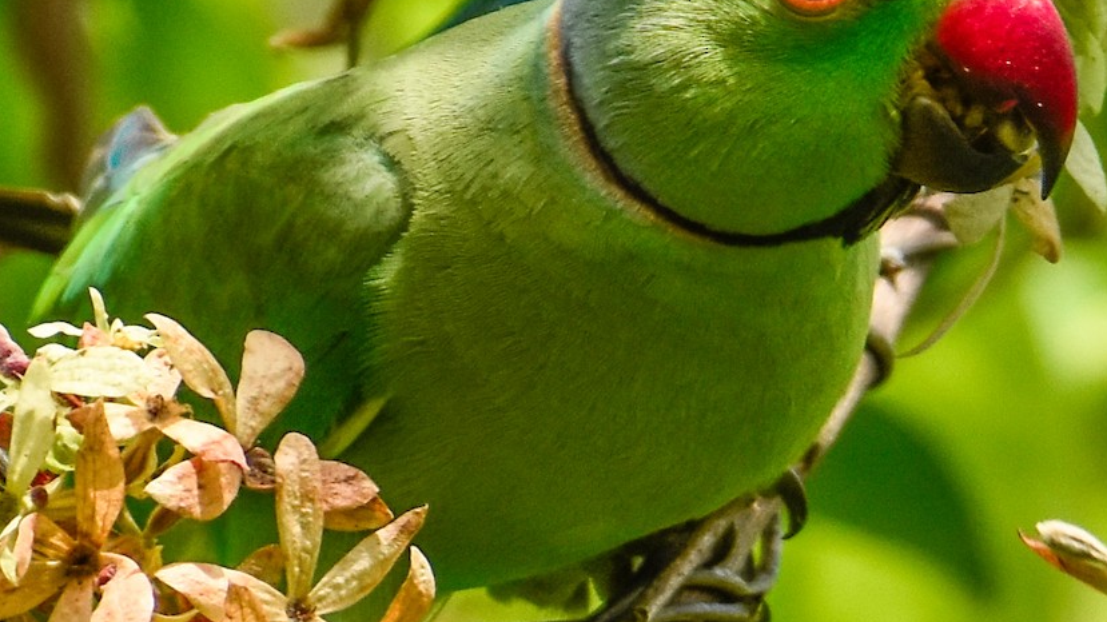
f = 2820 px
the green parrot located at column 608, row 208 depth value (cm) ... 27.1
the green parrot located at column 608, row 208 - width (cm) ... 5.2
